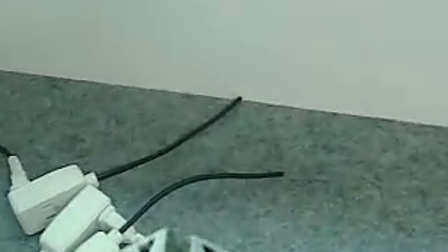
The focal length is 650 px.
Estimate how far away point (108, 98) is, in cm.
51.2
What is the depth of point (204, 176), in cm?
45.7
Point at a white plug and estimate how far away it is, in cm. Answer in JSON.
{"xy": [89, 213], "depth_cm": 41.6}
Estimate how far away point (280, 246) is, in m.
0.429
